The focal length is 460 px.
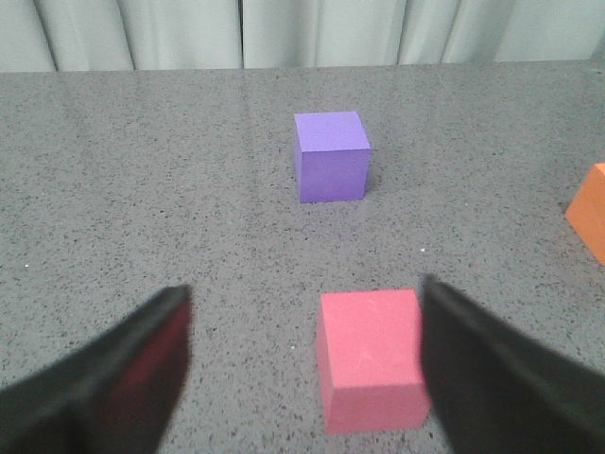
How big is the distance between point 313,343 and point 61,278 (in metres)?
0.20

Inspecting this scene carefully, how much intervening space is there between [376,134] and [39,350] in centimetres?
37.5

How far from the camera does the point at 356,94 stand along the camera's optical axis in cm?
58.3

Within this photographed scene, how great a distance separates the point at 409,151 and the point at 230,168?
0.19 meters

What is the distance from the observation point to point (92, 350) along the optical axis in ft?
0.26

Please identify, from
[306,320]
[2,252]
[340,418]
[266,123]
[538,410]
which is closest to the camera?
[538,410]

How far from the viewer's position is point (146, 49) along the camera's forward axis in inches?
23.54

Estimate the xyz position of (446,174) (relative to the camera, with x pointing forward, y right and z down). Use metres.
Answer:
(0.470, 0.145, -0.032)

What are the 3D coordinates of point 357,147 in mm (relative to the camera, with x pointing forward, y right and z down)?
(399, 47, -51)

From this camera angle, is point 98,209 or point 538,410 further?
point 98,209

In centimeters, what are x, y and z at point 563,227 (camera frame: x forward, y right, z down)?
(41.9, 23.3, 1.9)

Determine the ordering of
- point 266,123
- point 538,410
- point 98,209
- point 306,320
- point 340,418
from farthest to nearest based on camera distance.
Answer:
point 266,123 > point 98,209 > point 306,320 > point 340,418 > point 538,410

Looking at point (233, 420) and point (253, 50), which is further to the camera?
point (253, 50)

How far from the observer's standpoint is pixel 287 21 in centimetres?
59.0

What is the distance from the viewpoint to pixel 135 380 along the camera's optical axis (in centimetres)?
7.9

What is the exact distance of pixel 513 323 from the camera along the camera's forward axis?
0.34 meters

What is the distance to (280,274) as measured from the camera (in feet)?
1.22

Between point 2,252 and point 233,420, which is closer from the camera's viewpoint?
point 233,420

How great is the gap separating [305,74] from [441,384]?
0.56 metres

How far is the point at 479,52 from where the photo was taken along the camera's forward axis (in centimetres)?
65.9

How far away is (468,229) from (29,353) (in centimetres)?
35.6

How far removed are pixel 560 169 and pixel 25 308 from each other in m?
0.50

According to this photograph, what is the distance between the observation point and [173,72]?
1.997ft
